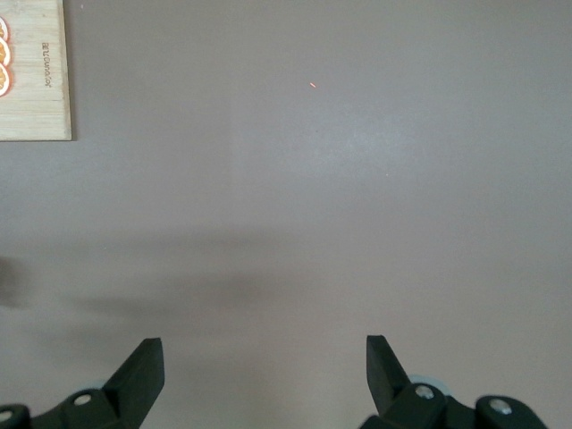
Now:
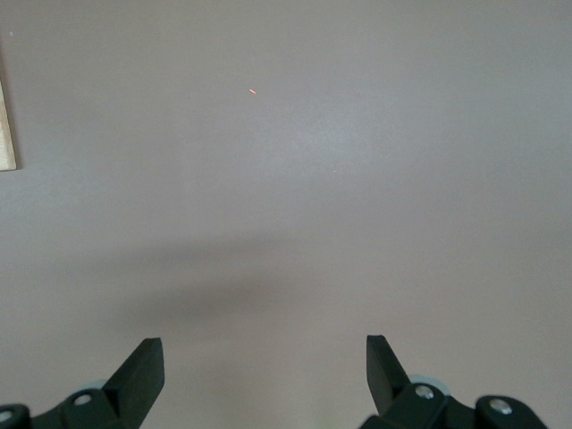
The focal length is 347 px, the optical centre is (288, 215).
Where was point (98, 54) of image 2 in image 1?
[163, 34]
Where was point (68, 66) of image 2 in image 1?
[132, 43]
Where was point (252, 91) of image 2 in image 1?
[313, 85]
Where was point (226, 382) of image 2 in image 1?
[253, 375]
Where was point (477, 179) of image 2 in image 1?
[534, 197]
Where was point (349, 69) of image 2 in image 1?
[413, 72]
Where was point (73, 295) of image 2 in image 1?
[112, 271]
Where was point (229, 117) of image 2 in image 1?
[286, 109]
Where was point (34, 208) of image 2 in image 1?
[84, 181]
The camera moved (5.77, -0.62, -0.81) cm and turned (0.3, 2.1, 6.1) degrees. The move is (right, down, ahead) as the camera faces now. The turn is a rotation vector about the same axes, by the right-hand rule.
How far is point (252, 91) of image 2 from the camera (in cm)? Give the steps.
In image 1: (313, 85)
Lens distortion: small
With the camera's turn undone = (313, 85) rotated by (-0.3, -2.1, -6.1) degrees = (286, 86)
Parallax in x = 286 - 252 = 34 px
Pixels from centre = 286 - 288 = -2 px
Depth = (focal length · move right - pixels from centre · move ahead) / parallax = (347 · 5.77 - (-2) · (-0.81)) / 34 = (2002.19 - 1.62) / 34 = 2000.57 / 34 = 58.8 cm
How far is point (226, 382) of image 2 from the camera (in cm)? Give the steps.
In image 1: (253, 375)
Lens distortion: small
With the camera's turn undone = (253, 375) rotated by (-0.3, -2.1, -6.1) degrees = (257, 381)
Parallax in x = 257 - 226 = 31 px
Pixels from centre = 257 - 288 = -31 px
Depth = (focal length · move right - pixels from centre · move ahead) / parallax = (347 · 5.77 - (-31) · (-0.81)) / 31 = (2002.19 - 25.11) / 31 = 1977.08 / 31 = 63.8 cm
